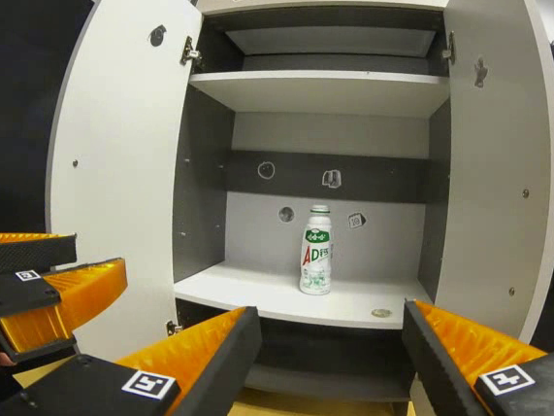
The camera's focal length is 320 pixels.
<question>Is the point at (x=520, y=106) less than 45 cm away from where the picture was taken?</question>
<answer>Yes</answer>
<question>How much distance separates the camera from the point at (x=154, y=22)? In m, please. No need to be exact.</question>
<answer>0.37 m</answer>
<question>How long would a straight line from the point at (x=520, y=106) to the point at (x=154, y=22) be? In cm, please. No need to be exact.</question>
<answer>49 cm</answer>
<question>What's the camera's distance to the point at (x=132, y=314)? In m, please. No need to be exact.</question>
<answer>0.42 m</answer>
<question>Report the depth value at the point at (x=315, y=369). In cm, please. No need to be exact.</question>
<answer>63 cm</answer>
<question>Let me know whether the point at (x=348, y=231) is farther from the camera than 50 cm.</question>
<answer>Yes</answer>
